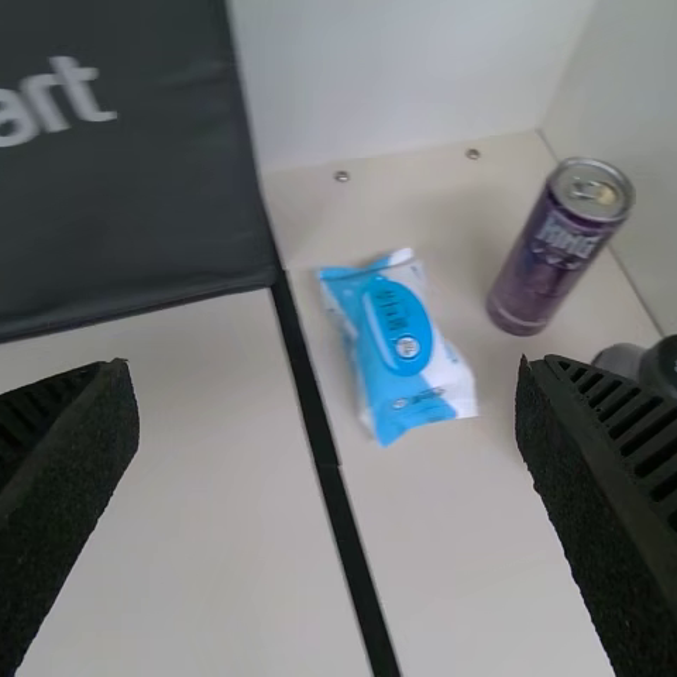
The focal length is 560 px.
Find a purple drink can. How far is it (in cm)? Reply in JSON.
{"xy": [586, 200], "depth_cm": 34.7}
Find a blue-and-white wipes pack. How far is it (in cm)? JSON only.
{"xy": [413, 380], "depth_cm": 39.5}
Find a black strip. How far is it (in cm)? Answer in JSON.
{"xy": [375, 638], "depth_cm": 35.8}
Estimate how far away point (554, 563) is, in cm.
38.9
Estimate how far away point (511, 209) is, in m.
0.540
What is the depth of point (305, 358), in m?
0.448
